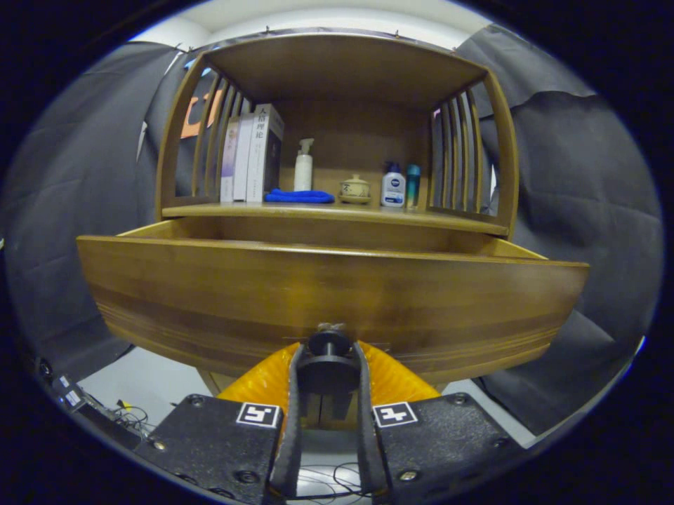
1. How far does the surface at (203, 273) sit from the surface at (474, 344)? Tell me briefly.
~22.6 centimetres
2. Between the surface at (393, 295) and the surface at (236, 361), what's the distance? Tell me briefly.
14.2 centimetres or so.
3. Compare the depth of the surface at (236, 361) and the surface at (272, 156). Which is farther? Tell me briefly.
Looks like the surface at (272, 156).
4. For the log: distance between the surface at (272, 156) and the surface at (463, 209)? Tell me briefly.
Just about 45.7 centimetres.
5. Does the surface at (474, 344) appear deeper in the image than the surface at (203, 273)? Answer yes or no.
Yes
